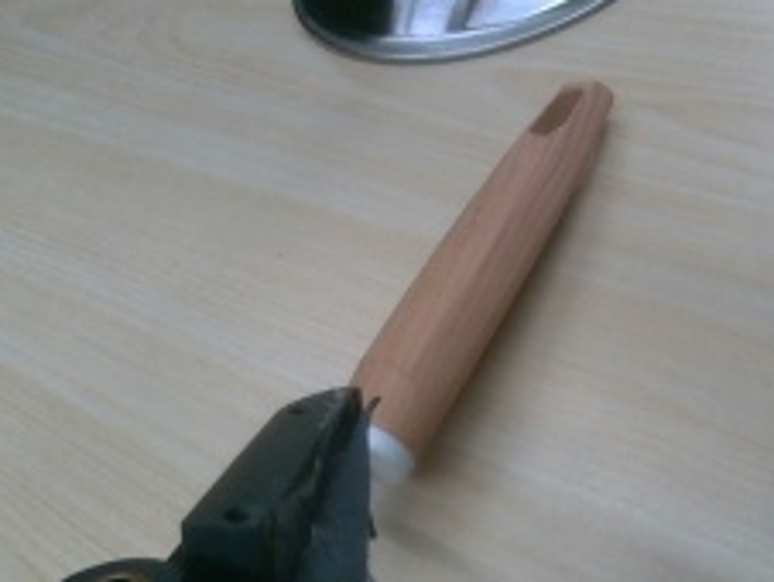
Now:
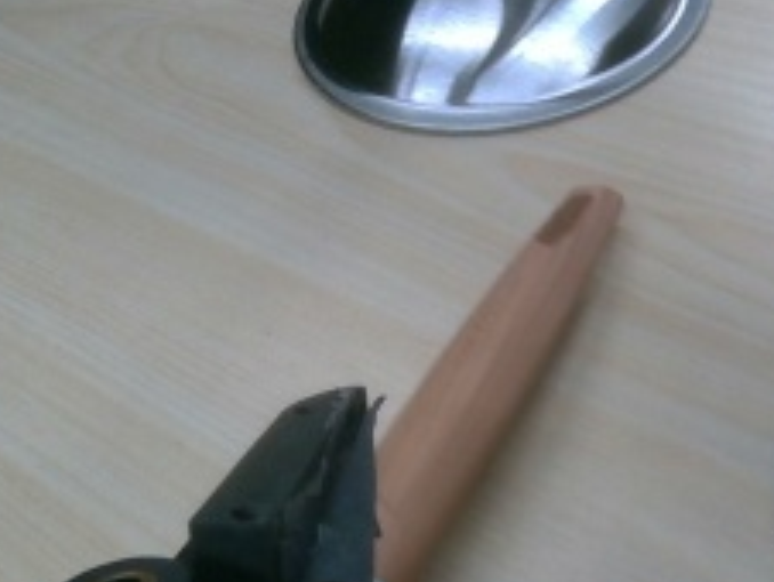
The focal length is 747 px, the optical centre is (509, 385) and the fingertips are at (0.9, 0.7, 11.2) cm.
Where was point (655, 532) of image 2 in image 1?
[656, 388]
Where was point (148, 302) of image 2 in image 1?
[170, 243]
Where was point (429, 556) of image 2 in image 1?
[438, 432]
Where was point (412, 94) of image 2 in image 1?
[409, 28]
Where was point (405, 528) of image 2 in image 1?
[412, 408]
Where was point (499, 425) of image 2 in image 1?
[499, 308]
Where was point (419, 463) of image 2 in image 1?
[422, 349]
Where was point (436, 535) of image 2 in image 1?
[443, 413]
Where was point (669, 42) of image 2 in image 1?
out of view
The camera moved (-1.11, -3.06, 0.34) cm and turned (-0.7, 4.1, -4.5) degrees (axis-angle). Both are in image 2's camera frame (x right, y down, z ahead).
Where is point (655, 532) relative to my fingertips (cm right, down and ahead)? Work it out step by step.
In image 1: (656, 388)
Lens distortion: small
With the camera's turn undone = (656, 388) rotated by (0.7, -4.1, 4.5) degrees = (601, 388)
Shift in y = 388 - 532 = -144 px
Pixels from centre = 388 - 385 = 3 px
Depth = (focal length · move down - pixels from centre · move ahead) / shift = (747 · (-3.06) - 3 · 0.34) / (-144) = (-2285.82 - 1.02) / (-144) = -2286.84 / (-144) = 15.9 cm
Right of the camera = (x - centre x) · depth / focal length = (655 - 509) · 15.9 / 747 = 3.1 cm
Down from the camera = (y - centre y) · depth / focal length = (532 - 385) · 15.9 / 747 = 3.1 cm
Offset = (right, down, depth) - fingertips = (3.1, 3.1, 15.9) - (0.9, 0.7, 11.2) = (2.2, 2.4, 4.7) cm
Would the fingertips close on that exact spot? no
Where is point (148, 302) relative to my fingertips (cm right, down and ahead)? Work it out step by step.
In image 1: (170, 243)
Lens distortion: small
With the camera's turn undone = (170, 243) rotated by (0.7, -4.1, 4.5) degrees = (116, 199)
Shift in y = 199 - 302 = -103 px
Pixels from centre = 199 - 385 = -186 px
Depth = (focal length · move down - pixels from centre · move ahead) / shift = (747 · (-3.06) - (-186) · 0.34) / (-103) = (-2285.82 - (-63.24)) / (-103) = -2222.58 / (-103) = 21.6 cm
Right of the camera = (x - centre x) · depth / focal length = (148 - 509) · 21.6 / 747 = -10.4 cm
Down from the camera = (y - centre y) · depth / focal length = (302 - 385) · 21.6 / 747 = -2.4 cm
Offset = (right, down, depth) - fingertips = (-10.4, -2.4, 21.6) - (0.9, 0.7, 11.2) = (-11.3, -3.1, 10.4) cm
Would the fingertips close on that exact spot? no
